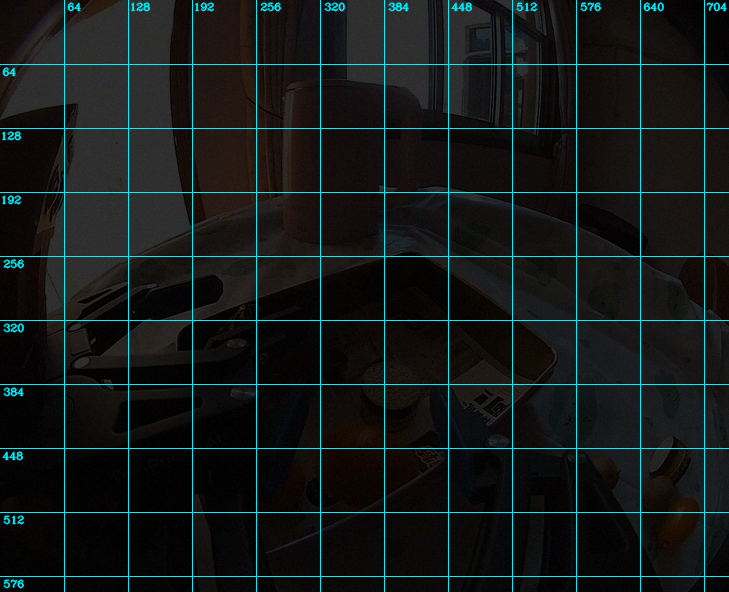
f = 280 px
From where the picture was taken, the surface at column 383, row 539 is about 0.104 metres away.
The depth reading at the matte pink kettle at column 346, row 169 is 0.303 metres.
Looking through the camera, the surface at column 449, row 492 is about 0.122 metres away.
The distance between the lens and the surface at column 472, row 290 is 0.188 metres.
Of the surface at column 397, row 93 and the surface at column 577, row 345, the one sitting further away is the surface at column 397, row 93.
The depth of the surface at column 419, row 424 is 0.155 metres.
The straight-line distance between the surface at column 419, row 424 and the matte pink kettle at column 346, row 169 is 0.287 metres.
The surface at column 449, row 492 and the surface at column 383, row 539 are 0.043 metres apart.
